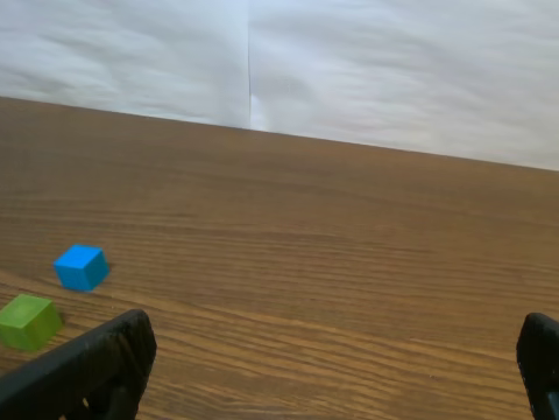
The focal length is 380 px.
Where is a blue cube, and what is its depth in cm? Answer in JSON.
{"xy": [82, 267], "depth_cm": 31.1}
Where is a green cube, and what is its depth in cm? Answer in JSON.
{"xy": [25, 321], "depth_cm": 25.8}
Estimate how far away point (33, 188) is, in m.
0.446
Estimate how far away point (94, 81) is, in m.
0.643
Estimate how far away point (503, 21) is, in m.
0.505
